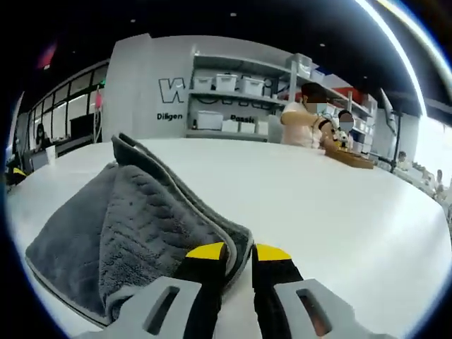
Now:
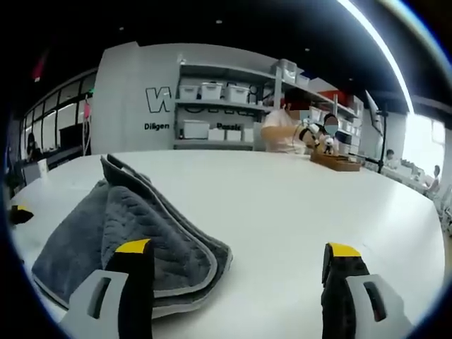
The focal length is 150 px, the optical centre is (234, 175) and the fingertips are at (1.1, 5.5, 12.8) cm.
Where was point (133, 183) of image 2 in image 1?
[145, 163]
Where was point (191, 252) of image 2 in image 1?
[207, 237]
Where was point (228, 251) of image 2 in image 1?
[248, 235]
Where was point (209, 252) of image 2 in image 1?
[227, 237]
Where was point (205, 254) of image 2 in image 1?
[223, 240]
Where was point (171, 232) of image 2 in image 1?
[185, 214]
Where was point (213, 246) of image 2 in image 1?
[232, 230]
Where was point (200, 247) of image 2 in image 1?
[217, 232]
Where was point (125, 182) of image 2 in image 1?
[136, 161]
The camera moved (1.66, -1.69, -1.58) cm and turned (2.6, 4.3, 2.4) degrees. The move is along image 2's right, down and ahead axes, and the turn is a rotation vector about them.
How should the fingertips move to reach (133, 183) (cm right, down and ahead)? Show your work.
Same point in image 1: (145, 163)
Lens distortion: too large to triangulate
Depth by eye: about 22.5 cm
Right of the camera: about -18.3 cm
Down from the camera: about 1.4 cm
Offset = (right, down, depth) - fingertips = (-18.3, 1.4, 22.5) - (1.1, 5.5, 12.8) = (-19.4, -4.1, 9.7) cm
If I closed now, would that point be between the fingertips? no
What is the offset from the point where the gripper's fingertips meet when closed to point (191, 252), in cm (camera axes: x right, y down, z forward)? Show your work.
Same point in image 1: (207, 237)
Lens distortion: too large to triangulate
Depth by eye: about 15.8 cm
Right of the camera: about -5.2 cm
Down from the camera: about 9.2 cm
Offset = (right, down, depth) - fingertips = (-5.2, 9.2, 15.8) - (1.1, 5.5, 12.8) = (-6.3, 3.7, 3.0) cm
If I closed now, would that point be between the fingertips? no
